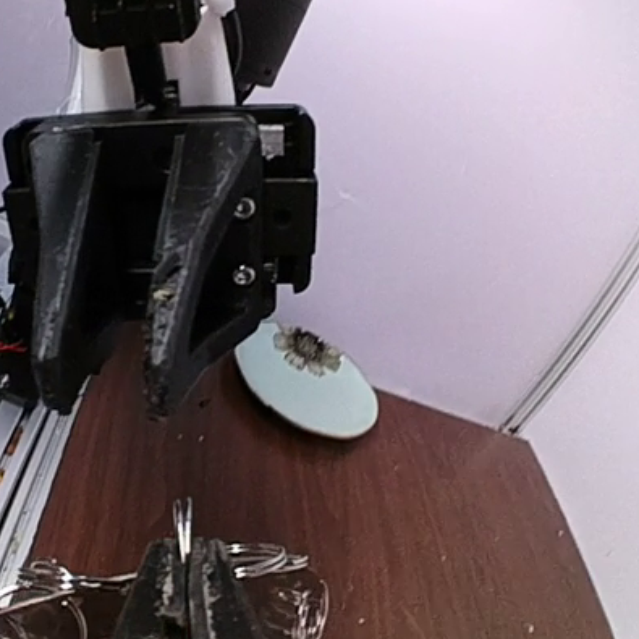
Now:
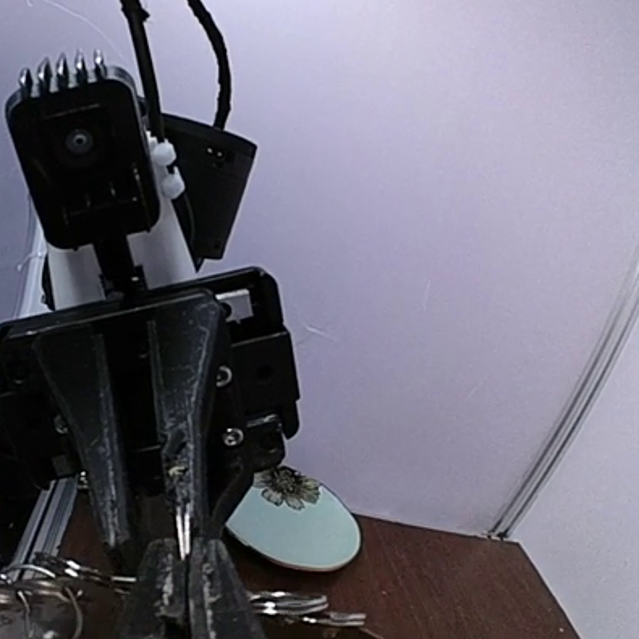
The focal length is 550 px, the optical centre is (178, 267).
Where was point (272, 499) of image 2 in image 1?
[294, 363]
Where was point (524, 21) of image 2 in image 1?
out of view
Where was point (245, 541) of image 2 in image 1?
[264, 400]
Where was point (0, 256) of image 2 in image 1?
[35, 107]
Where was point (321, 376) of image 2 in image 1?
[350, 243]
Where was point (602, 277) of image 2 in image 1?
[637, 184]
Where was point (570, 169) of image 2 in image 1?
[615, 69]
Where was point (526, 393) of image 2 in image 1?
[551, 289]
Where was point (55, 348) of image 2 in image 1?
moved
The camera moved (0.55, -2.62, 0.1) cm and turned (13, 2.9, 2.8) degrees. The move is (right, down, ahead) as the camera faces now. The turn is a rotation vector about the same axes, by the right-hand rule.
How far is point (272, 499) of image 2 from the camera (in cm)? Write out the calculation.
Match in image 1: (294, 363)
Lens distortion: too large to triangulate
Depth ~ 64.6 cm
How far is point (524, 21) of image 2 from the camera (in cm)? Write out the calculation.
Match in image 1: out of view, so can't triangulate
Depth ~ 57.4 cm
